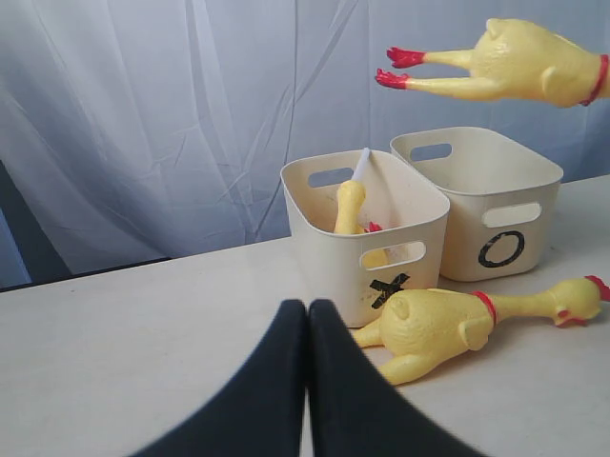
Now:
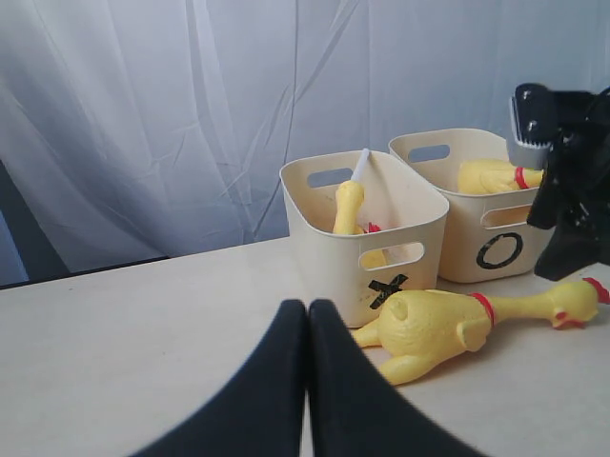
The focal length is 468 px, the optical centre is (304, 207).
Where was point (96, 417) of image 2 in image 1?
[98, 418]
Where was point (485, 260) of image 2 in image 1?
[487, 258]
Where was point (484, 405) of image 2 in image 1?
[487, 404]
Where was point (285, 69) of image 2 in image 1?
[285, 68]
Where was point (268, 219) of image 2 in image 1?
[269, 219]
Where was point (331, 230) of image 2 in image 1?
[332, 230]
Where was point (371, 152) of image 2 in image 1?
[371, 152]
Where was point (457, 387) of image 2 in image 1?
[460, 387]
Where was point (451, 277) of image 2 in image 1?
[453, 276]
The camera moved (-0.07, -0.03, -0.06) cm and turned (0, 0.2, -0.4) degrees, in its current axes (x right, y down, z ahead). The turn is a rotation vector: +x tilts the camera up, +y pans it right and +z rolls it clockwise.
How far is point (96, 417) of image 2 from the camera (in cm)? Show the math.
In image 1: (98, 418)
Lens distortion: small
Corrected for the turn = (98, 418) rotated by (0, -0.2, 0.4) degrees = (95, 417)
Parallax in x = 95 − 96 = -1 px, too small to triangulate
Estimated depth ≈ 49.2 cm
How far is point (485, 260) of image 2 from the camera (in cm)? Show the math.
In image 1: (487, 258)
Lens distortion: small
Corrected for the turn = (487, 258) rotated by (0, -0.2, 0.4) degrees = (485, 259)
Parallax in y = 259 − 260 = -1 px, too small to triangulate
Estimated depth ≈ 63.3 cm
